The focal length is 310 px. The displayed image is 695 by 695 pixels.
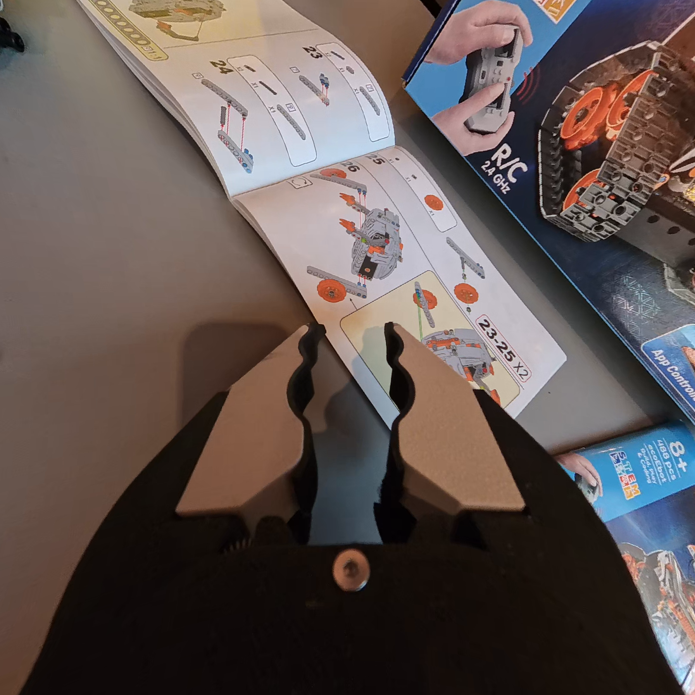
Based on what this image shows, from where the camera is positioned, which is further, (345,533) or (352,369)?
(352,369)

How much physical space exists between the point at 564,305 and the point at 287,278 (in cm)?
18.9

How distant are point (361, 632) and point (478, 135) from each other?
239 millimetres

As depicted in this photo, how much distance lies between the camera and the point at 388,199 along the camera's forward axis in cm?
19.0

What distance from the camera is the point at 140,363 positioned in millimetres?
132

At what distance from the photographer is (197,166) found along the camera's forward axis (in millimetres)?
172

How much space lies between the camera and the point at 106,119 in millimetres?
167

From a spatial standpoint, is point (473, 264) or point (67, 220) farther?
point (473, 264)

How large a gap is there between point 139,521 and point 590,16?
0.865ft

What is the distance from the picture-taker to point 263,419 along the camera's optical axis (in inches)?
3.31

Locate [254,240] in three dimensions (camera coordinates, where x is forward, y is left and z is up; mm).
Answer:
(166, 49, 55)

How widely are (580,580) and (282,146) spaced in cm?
20.9

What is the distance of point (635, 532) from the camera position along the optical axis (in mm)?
163

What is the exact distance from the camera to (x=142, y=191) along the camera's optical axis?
0.159 metres

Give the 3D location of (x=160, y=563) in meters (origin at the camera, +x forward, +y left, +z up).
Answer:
(0.055, 0.033, -0.038)

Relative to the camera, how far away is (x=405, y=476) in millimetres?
69

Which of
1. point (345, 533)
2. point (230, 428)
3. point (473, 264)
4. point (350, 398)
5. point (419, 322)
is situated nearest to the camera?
point (230, 428)
